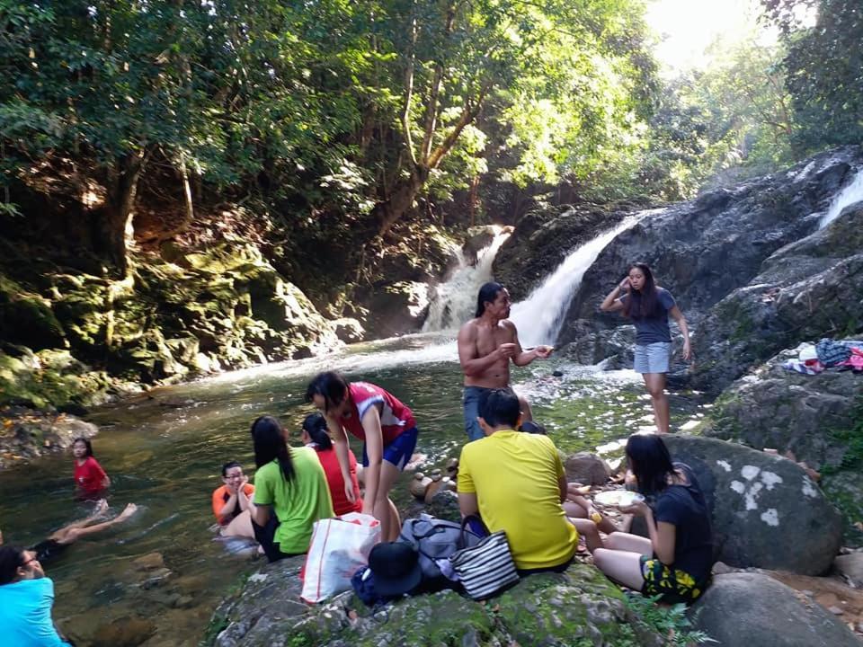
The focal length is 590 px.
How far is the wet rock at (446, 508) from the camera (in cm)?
493.4
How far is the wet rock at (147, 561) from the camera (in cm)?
518.8
